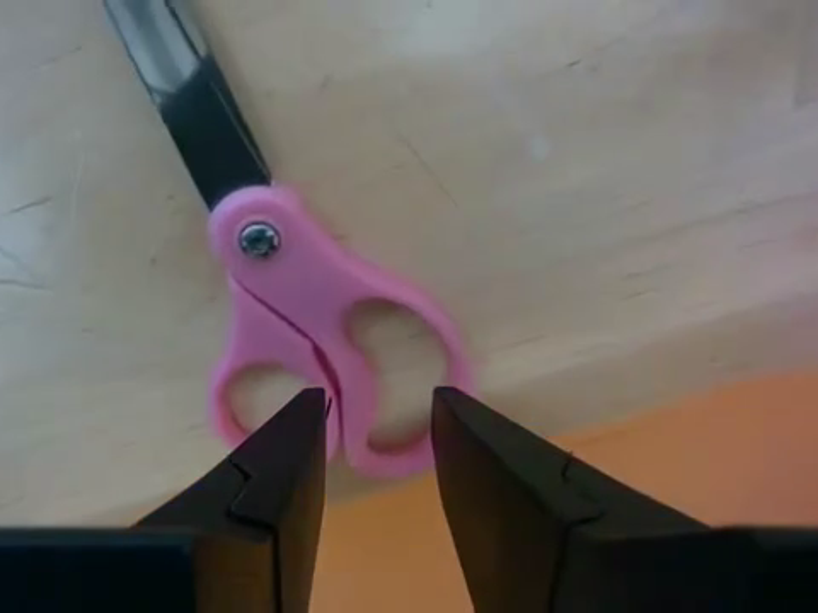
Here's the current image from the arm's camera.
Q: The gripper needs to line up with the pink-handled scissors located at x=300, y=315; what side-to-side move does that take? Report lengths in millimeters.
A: 16 left
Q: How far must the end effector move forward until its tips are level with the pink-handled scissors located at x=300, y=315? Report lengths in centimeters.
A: 0.6
